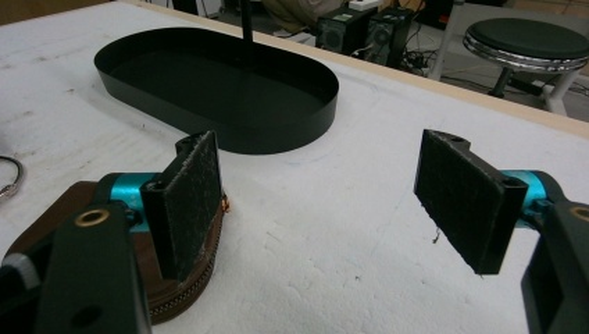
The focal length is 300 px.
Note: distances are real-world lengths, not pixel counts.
need distance the spot at (382, 217) to the spot at (140, 213)
Answer: 17.1 centimetres.
need distance the spot at (140, 217) to the spot at (546, 276)
Answer: 9.8 centimetres.
need distance the spot at (153, 85) to the spot at (128, 116)
Answer: 6.6 centimetres.
How far away from the viewer does the spot at (491, 52) sit?
Answer: 82.5 centimetres.
Camera distance of the spot at (140, 213)?
Answer: 8.0 centimetres.
is the spot at (546, 276) behind the spot at (153, 85) depth-wise
Answer: No.
Depth to the spot at (128, 116), please.
Answer: 30.5 centimetres.
Is the spot at (382, 217) further away from the camera than the spot at (140, 217)?
Answer: Yes.
